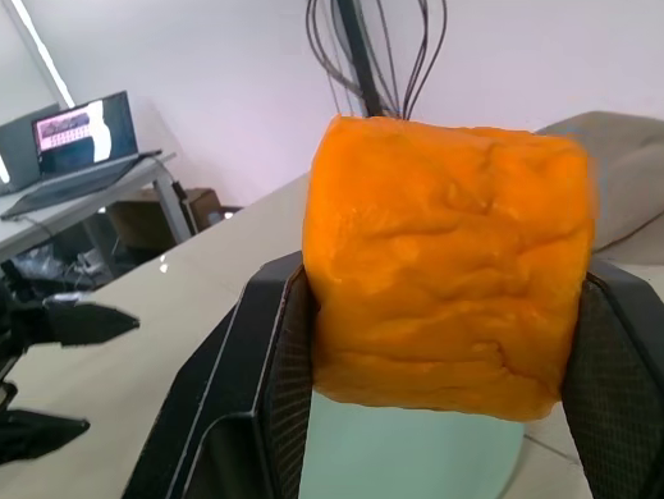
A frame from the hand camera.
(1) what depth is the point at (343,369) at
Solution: Around 8.7 cm.
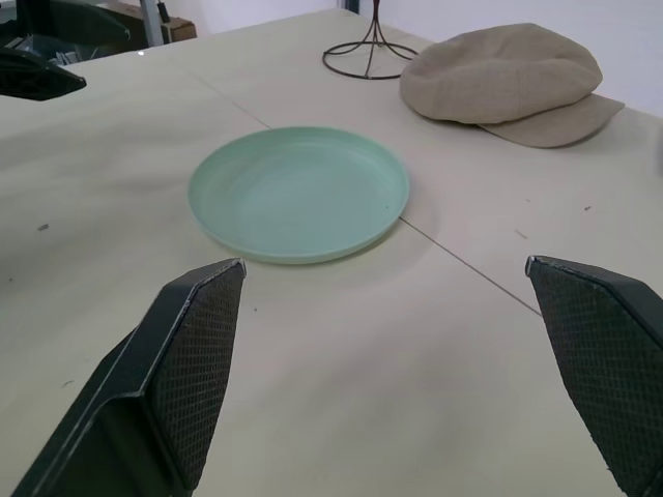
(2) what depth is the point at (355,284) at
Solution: Around 30.6 cm.
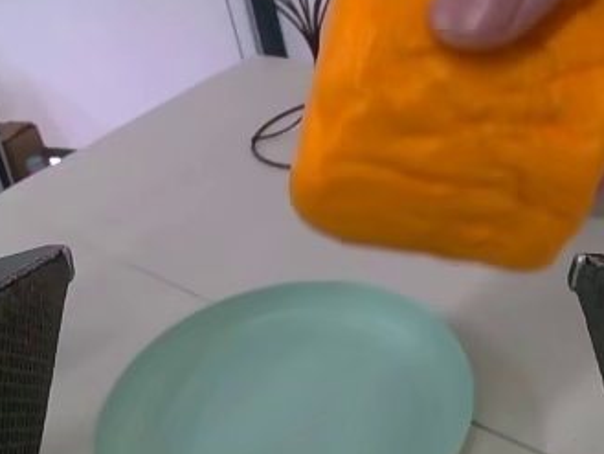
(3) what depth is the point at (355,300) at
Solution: Around 43.4 cm.
